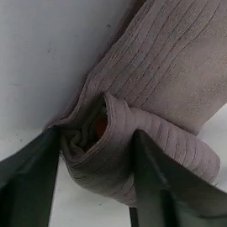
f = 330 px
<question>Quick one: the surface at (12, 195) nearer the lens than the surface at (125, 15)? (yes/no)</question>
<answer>yes</answer>
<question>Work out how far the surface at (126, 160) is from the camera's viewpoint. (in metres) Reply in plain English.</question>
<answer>0.144 metres, roughly.</answer>
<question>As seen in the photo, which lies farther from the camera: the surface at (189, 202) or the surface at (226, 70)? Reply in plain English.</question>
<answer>The surface at (226, 70) is further.</answer>
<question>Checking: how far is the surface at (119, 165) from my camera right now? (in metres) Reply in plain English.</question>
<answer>0.144 metres or so.</answer>
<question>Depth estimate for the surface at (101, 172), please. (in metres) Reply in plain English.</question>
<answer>About 0.144 metres from the camera.</answer>
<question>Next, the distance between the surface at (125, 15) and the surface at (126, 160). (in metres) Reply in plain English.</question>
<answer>My estimate is 0.061 metres.</answer>
